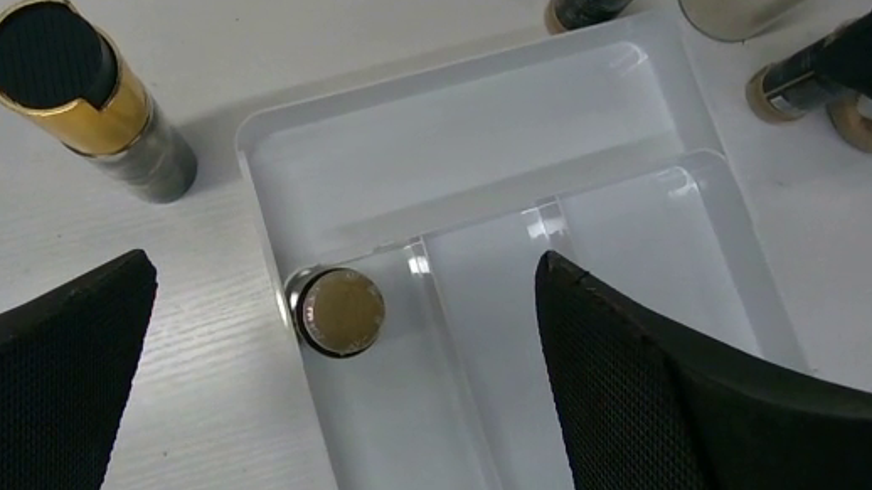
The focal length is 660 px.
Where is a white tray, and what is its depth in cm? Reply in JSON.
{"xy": [502, 137], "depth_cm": 40.5}
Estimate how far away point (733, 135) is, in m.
0.420
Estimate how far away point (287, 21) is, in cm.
41.1
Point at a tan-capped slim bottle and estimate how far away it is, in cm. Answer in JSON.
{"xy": [337, 308], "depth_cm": 22.5}
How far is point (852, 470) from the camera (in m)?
0.051
